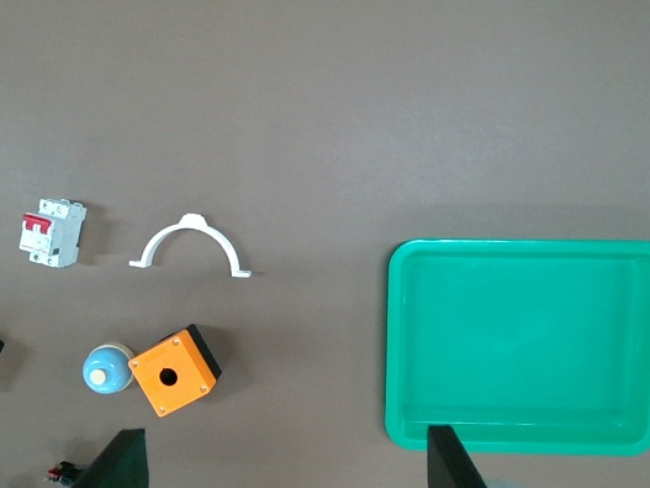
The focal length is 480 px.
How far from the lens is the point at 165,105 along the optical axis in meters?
0.592

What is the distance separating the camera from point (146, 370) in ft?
1.812

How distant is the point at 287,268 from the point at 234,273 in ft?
0.217

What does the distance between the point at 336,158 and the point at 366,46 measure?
0.137m

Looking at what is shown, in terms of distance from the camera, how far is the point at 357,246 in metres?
0.596

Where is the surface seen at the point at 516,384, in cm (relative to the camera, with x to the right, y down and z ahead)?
(24.3, 17.9, 60.1)

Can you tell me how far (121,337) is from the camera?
618 millimetres

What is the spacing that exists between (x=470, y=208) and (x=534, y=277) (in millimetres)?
117

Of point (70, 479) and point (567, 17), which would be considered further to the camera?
point (70, 479)

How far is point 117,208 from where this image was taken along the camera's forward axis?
0.605 metres

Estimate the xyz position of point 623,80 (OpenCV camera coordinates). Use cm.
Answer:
(35.1, -19.1, 56.8)

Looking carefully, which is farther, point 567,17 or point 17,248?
point 17,248

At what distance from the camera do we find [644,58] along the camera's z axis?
1.855 ft

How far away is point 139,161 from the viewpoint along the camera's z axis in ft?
1.964

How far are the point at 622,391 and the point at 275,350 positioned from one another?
442mm

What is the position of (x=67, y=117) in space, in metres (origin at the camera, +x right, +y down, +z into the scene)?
(-0.324, -0.158, 0.598)

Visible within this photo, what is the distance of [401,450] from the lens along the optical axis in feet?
2.018

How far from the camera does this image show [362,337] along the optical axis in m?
0.605

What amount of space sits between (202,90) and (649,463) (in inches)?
28.94

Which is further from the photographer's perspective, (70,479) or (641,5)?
(70,479)

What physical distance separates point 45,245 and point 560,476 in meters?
0.702
